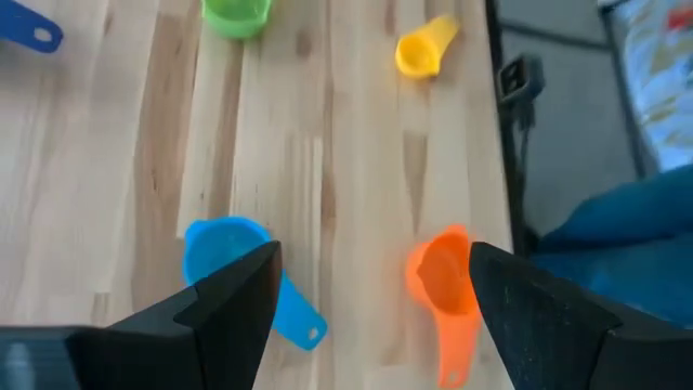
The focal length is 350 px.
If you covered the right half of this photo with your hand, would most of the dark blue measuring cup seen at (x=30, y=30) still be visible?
yes
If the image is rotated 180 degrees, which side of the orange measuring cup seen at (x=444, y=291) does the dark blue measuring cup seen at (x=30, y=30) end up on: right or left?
right
